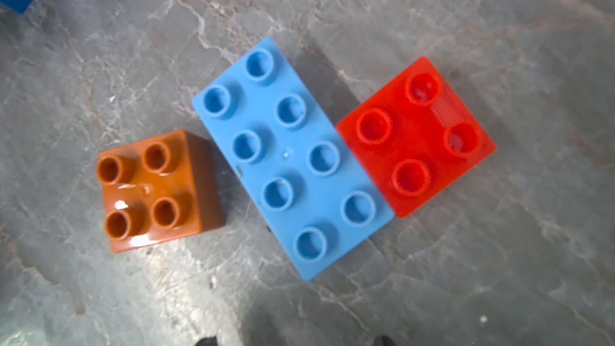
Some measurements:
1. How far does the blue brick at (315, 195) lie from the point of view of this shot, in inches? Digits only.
4
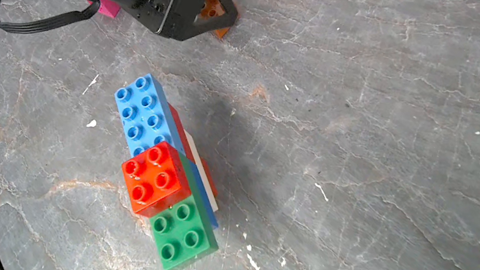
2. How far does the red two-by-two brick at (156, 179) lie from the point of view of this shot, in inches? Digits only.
8
